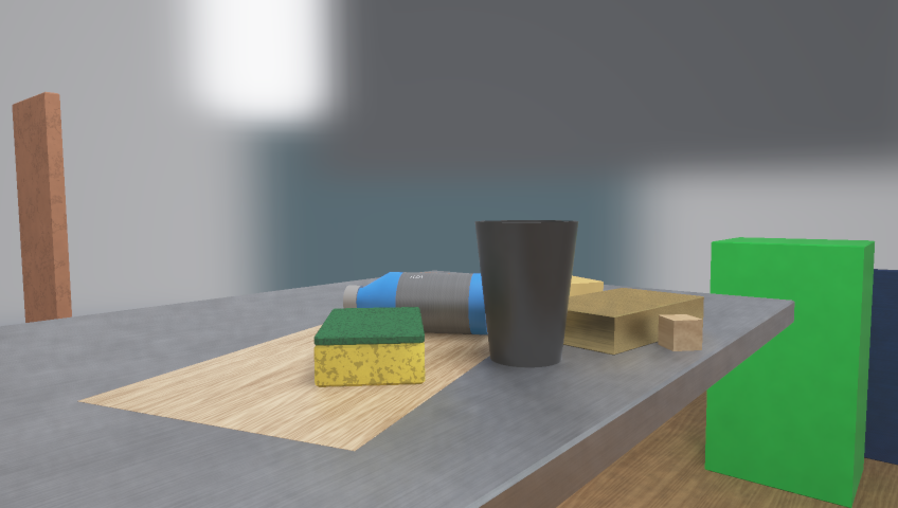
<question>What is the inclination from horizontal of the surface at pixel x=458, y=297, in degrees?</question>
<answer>71</answer>
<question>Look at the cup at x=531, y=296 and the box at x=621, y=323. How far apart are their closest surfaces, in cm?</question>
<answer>3</answer>
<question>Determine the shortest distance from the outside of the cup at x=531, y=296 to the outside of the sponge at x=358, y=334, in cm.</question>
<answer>5</answer>
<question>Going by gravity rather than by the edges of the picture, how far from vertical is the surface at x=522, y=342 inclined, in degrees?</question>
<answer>6</answer>
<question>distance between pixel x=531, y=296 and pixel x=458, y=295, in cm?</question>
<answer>12</answer>
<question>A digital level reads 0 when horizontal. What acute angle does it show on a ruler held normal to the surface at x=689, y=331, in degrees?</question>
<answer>0</answer>
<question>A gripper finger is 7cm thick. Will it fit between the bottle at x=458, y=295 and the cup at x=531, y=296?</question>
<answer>No</answer>
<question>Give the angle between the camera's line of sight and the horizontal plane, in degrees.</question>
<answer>4</answer>
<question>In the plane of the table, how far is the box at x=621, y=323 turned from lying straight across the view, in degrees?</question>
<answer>42</answer>
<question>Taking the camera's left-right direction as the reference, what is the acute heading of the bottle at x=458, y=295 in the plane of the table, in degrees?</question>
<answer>12</answer>
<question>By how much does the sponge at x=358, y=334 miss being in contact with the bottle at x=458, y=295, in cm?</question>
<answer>3</answer>
